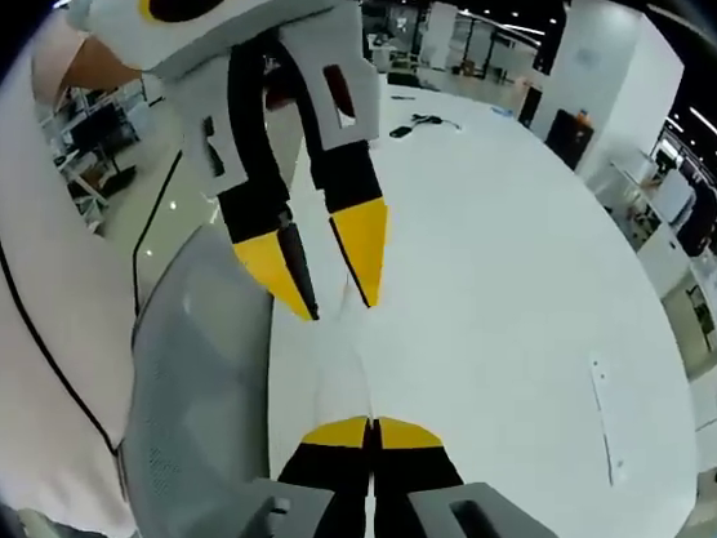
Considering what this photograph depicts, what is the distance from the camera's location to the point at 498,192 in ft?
2.202

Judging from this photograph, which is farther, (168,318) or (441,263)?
(441,263)

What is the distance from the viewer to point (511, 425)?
307mm

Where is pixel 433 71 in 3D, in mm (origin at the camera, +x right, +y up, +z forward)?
(1453, 4032, 4281)

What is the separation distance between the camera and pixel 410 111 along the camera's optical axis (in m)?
1.021

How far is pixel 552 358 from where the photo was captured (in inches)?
14.78

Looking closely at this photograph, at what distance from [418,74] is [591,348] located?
570.3 centimetres

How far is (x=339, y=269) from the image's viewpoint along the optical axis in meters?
0.463

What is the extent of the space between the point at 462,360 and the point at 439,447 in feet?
1.112

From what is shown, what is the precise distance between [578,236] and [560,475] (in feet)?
2.134

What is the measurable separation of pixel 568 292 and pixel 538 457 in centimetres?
36.7

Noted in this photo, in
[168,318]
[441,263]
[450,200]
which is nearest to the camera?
[168,318]

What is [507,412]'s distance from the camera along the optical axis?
321mm

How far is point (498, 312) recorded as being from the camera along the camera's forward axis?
0.429 m

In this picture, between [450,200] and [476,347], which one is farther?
[450,200]

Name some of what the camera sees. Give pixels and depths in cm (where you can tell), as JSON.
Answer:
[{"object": "table", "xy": [498, 278], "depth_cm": 47.8}, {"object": "slim white strip", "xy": [605, 419]}, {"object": "bag", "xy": [343, 368], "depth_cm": 35.8}]

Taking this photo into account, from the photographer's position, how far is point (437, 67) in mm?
4241

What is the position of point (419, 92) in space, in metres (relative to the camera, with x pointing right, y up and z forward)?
(0.337, 1.026, 1.298)
